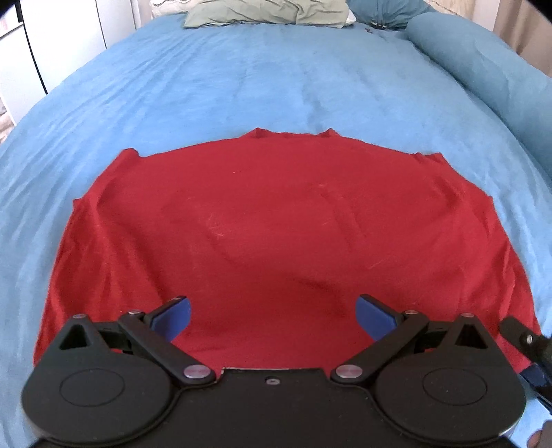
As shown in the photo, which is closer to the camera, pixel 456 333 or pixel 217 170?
pixel 456 333

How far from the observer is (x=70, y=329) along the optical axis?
0.07 meters

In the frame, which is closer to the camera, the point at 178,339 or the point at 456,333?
the point at 456,333

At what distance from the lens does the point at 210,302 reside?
0.16m

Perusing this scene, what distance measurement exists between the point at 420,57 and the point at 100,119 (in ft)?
2.79

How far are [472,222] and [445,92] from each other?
0.41 meters

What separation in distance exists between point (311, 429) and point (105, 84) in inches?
24.61

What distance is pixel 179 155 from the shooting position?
242mm

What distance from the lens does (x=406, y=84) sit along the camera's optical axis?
1.290ft

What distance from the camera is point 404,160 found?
0.794 ft

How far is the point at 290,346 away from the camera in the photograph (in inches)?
5.89

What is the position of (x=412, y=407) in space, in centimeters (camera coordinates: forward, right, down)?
(4.2, 3.1, 3.8)

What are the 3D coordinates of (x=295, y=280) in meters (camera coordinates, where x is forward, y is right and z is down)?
(0.172, 0.013, 0.028)

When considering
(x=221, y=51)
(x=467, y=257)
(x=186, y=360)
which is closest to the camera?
(x=186, y=360)

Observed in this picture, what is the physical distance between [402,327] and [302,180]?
0.561 ft

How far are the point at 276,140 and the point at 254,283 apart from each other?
0.16 m

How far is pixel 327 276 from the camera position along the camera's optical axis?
0.569ft

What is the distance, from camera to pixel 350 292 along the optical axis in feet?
0.55

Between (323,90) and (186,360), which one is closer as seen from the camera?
(186,360)

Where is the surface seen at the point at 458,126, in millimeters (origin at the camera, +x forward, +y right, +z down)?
(321, 308, -191)

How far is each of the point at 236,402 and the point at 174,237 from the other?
162 millimetres

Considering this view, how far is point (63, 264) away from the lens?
168mm

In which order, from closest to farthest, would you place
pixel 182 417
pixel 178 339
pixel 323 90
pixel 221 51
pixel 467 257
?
pixel 182 417, pixel 178 339, pixel 467 257, pixel 323 90, pixel 221 51
